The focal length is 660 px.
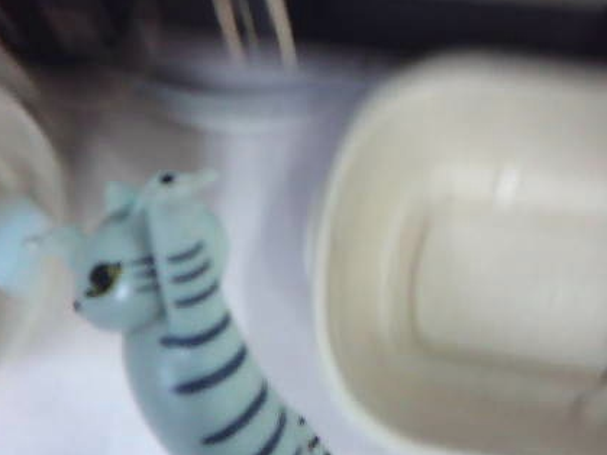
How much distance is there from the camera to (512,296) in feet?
0.76

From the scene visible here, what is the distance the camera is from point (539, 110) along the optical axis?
0.20m

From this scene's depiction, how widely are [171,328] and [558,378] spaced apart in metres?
0.17

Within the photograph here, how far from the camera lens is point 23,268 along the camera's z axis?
244 millimetres

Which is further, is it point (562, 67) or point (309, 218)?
point (309, 218)

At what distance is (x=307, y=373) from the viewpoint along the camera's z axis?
23.6 centimetres

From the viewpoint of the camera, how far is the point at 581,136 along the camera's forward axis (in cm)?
21.4

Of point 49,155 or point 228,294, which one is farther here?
point 228,294

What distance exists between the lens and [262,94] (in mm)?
257

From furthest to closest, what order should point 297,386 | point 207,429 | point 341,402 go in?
point 297,386
point 341,402
point 207,429

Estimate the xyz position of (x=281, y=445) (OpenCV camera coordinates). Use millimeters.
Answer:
(-3, 33, 98)

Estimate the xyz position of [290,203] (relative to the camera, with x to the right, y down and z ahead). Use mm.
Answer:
(-5, -9, 249)

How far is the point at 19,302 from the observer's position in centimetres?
20.0

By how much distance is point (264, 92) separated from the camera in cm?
25.7

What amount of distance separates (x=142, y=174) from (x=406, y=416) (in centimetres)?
13.5

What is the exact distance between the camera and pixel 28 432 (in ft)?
0.80

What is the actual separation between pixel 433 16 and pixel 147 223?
150 millimetres

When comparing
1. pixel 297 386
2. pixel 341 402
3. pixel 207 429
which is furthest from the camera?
pixel 297 386

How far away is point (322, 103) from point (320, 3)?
7.3 centimetres

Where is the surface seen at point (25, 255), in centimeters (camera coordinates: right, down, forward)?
(-10.4, 1.1, 24.5)

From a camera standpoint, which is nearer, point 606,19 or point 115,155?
point 606,19

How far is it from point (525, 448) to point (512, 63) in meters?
0.11

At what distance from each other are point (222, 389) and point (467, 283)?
0.516ft
